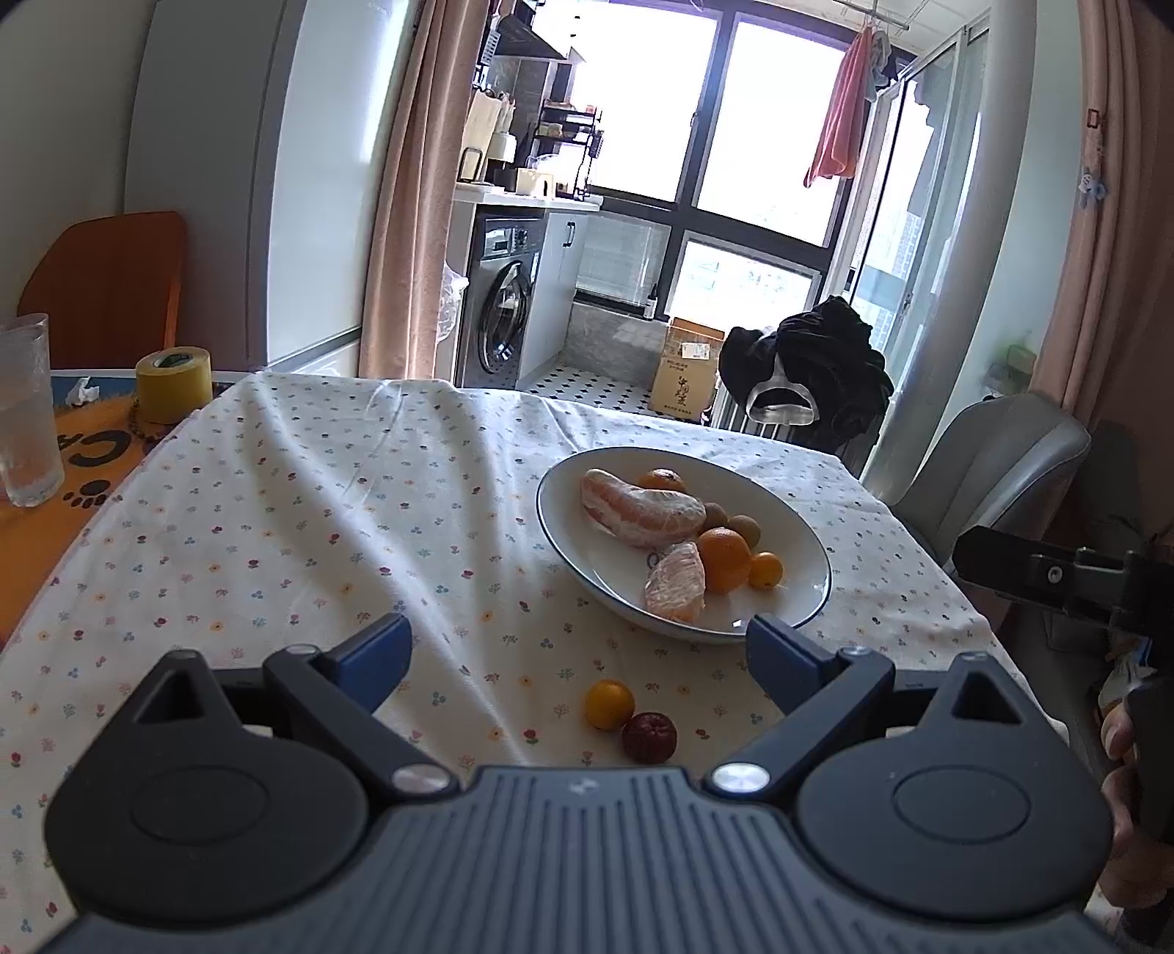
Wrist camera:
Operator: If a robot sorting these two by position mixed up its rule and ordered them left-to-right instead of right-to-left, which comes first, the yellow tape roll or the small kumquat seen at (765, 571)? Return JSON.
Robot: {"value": "the yellow tape roll"}
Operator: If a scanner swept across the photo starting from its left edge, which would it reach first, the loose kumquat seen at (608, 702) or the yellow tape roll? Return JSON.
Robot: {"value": "the yellow tape roll"}
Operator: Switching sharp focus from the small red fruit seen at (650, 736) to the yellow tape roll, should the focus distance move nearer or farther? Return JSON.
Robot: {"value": "farther"}
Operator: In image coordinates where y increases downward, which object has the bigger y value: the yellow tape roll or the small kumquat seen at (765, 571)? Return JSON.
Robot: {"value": "the small kumquat"}
